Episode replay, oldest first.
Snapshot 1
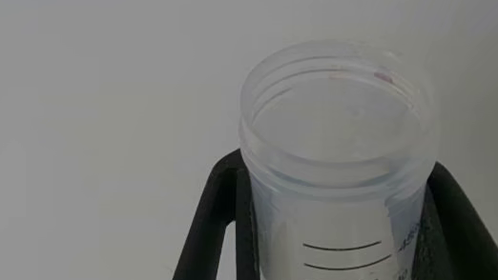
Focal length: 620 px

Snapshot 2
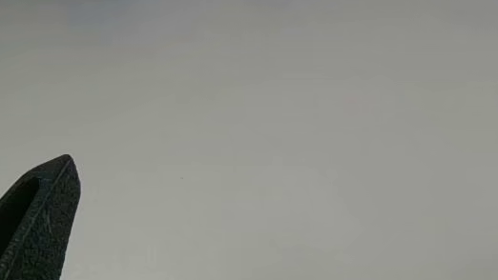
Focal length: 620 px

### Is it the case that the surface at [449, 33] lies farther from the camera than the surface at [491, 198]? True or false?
true

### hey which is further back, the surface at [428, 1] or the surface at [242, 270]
surface at [428, 1]

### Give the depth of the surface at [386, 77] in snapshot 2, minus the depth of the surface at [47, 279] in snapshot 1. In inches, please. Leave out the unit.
3.3

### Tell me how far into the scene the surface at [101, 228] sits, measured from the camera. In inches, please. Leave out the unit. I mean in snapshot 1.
11.6

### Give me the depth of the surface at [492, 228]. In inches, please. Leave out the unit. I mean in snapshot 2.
11.0

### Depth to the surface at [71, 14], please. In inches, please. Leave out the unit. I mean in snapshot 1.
10.7

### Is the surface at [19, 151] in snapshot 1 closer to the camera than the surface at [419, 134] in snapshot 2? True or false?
true

